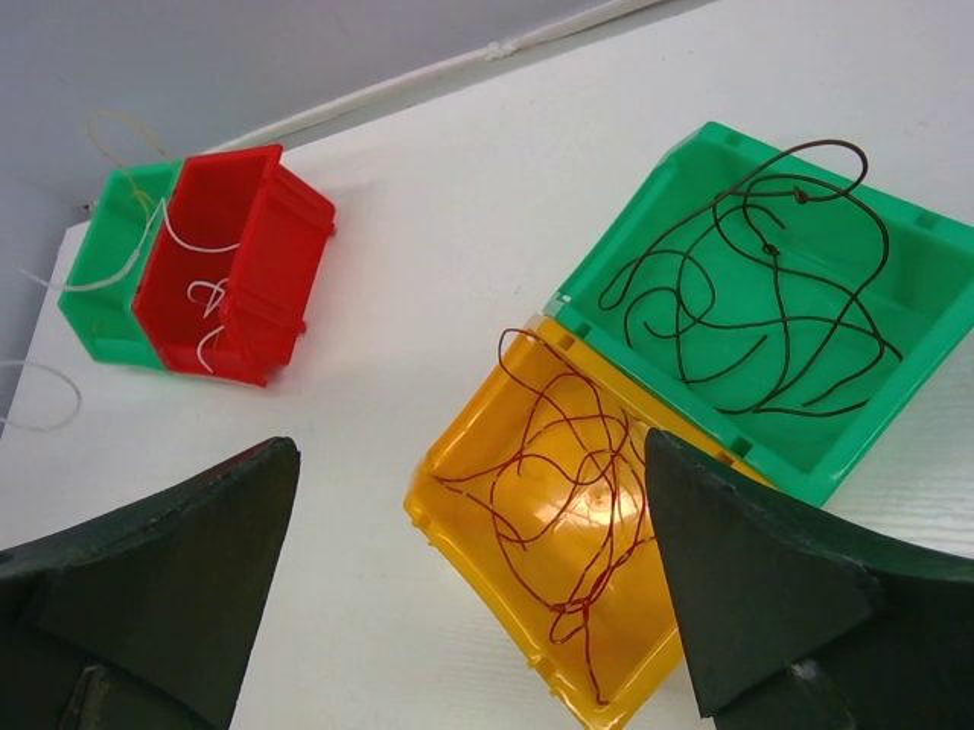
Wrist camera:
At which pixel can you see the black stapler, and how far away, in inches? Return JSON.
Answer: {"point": null, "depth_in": null}
Is the yellow bin at pixel (563, 533) right of the gripper or left of it? Return JSON.
Answer: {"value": "right"}
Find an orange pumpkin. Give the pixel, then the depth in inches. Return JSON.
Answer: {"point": null, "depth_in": null}
